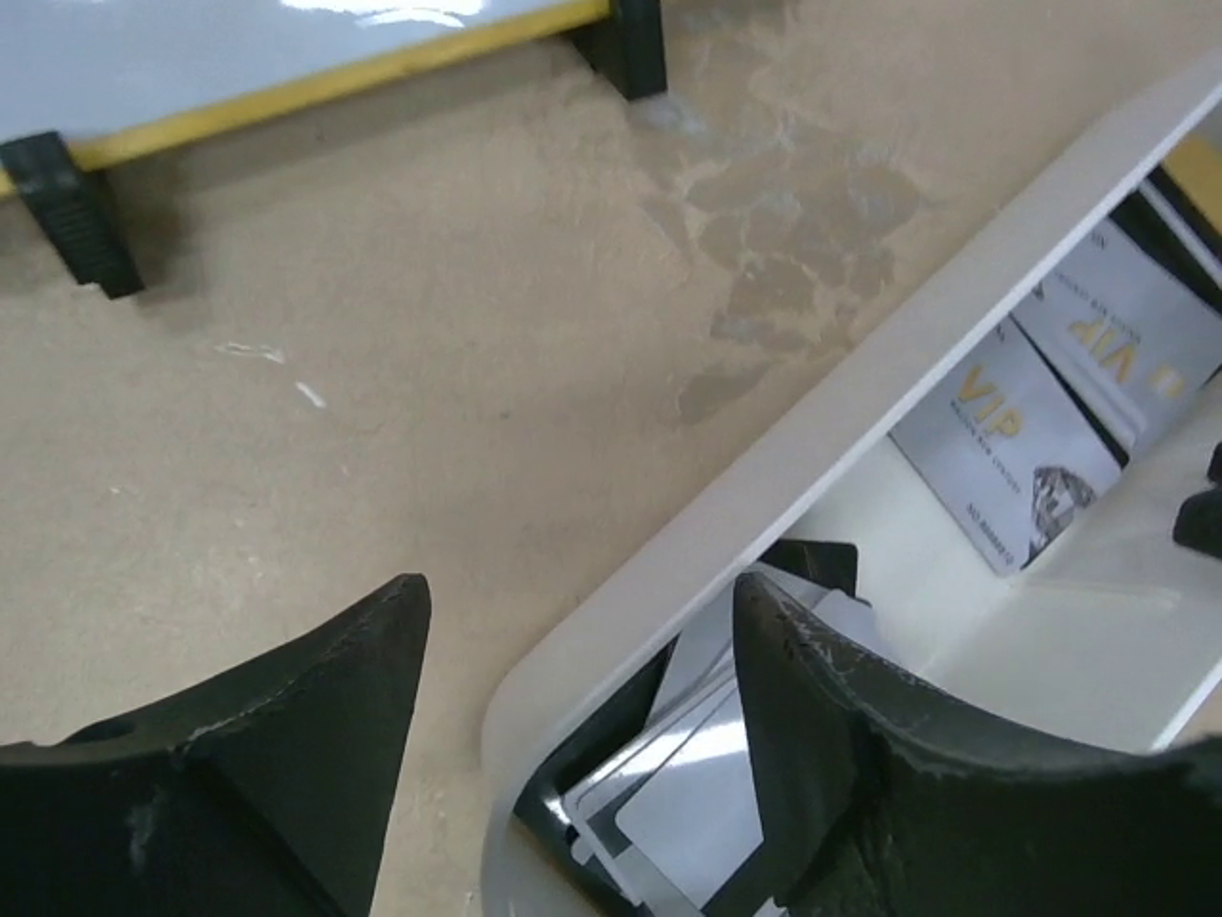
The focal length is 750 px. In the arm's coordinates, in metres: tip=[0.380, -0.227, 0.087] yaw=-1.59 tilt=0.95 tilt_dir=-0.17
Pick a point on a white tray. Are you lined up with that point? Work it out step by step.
White tray: at (1066, 660)
Spot straight below the gripper: (540, 576)
Offset right in the picture ≈ 0.142 m
Offset up in the picture ≈ -0.023 m
Picture right, in the arm's axes = (cos(yaw), sin(yaw)) = (cos(-1.59), sin(-1.59)) = (-0.019, -1.000)
Picture up, in the arm's axes = (-sin(yaw), cos(yaw)) = (1.000, -0.019)
Move = offset right × picture right + offset up × picture up = 0.142 × (-0.019, -1.000) + (-0.023) × (1.000, -0.019) = (-0.026, -0.142) m
New position = tip + move = (0.380, -0.227) + (-0.026, -0.142) = (0.354, -0.369) m
Length of the move = √((-0.026)² + (-0.142)²) = 0.144 m
Lined up (within 0.02 m)? 0.144 ≥ 0.02, so no
